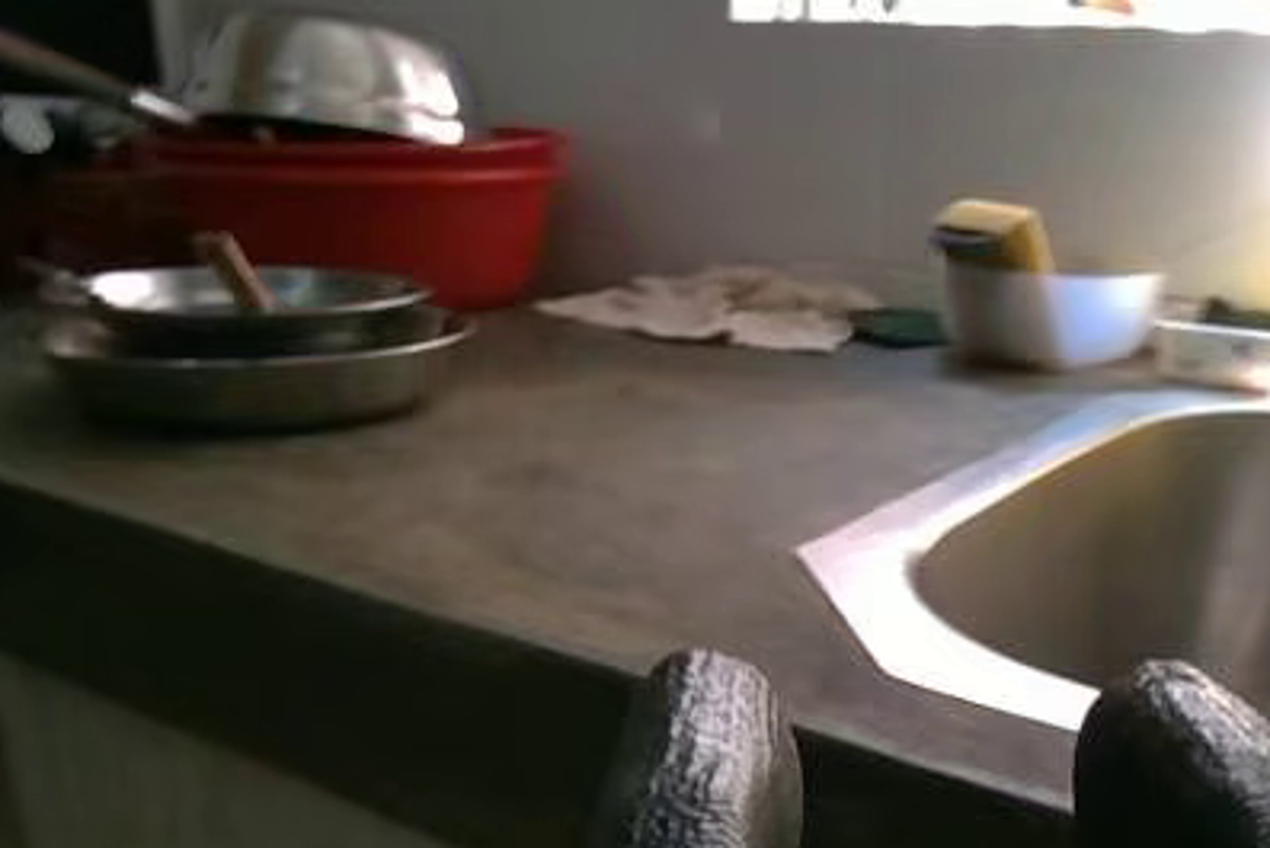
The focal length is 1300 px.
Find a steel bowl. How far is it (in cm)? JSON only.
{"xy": [299, 68], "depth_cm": 82.4}
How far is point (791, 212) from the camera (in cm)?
92.5
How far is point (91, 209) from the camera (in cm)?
91.8
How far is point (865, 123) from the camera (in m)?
0.882
